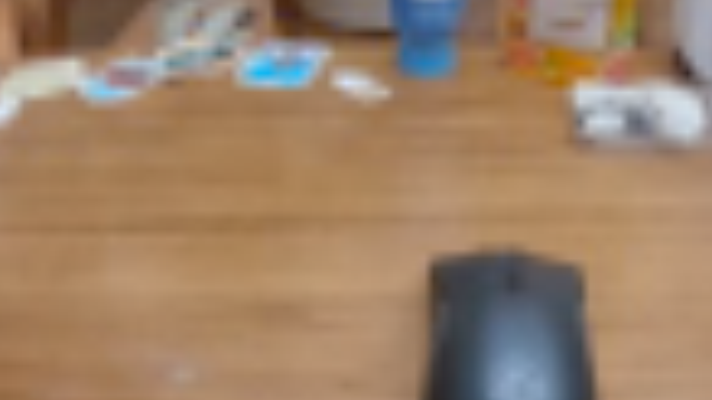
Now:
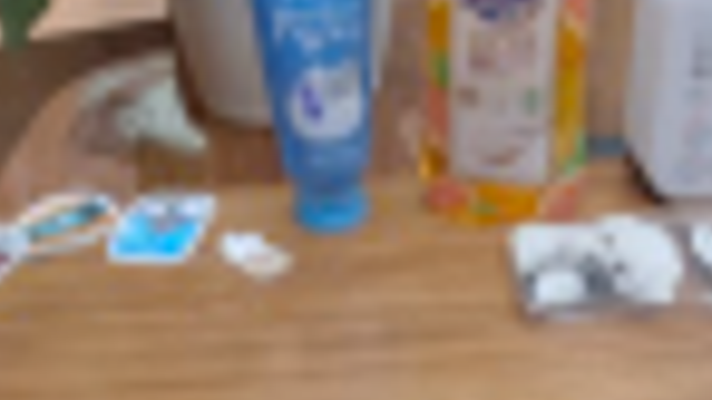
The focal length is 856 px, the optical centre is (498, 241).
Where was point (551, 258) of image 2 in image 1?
[601, 103]
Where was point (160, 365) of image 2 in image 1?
[280, 154]
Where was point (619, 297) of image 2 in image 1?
[653, 133]
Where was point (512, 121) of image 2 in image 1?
out of view
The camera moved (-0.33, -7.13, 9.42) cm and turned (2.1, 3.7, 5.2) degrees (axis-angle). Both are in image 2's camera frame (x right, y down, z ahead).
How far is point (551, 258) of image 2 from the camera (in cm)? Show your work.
Same point in image 1: (601, 103)
Lens distortion: small
Without the rotation = (601, 103) rotated by (-2.1, -3.7, -5.2) degrees = (534, 129)
Parallax in y = 129 − 258 = -129 px
Pixels from centre = 129 − 241 = -112 px
Depth = (focal length × move down − pixels from centre × move ahead) / parallax = (856 × (-7.13) − (-112) × 9.42) / (-129) = (-6103.28 − (-1055.04)) / (-129) = -5048.24 / (-129) = 39.1 cm
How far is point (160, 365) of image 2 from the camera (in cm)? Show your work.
Same point in image 1: (280, 154)
Lens distortion: too large to triangulate
Depth ≈ 34.3 cm
